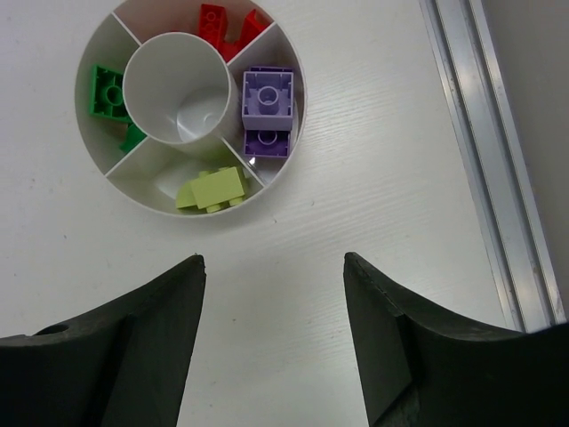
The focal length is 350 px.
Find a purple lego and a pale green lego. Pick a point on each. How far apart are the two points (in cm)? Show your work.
Purple lego: at (268, 89), depth: about 21.8 cm
Pale green lego: at (220, 189), depth: about 22.4 cm
Offset across the image: about 6.9 cm
Depth offset = 22.4 - 21.8 = 0.6 cm
Total distance = sqrt(offset across the image^2 + depth offset^2) = sqrt(6.9^2 + 0.6^2) = 6.9 cm
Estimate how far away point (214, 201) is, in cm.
22.4
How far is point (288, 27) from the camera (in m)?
0.31
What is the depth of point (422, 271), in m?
0.32
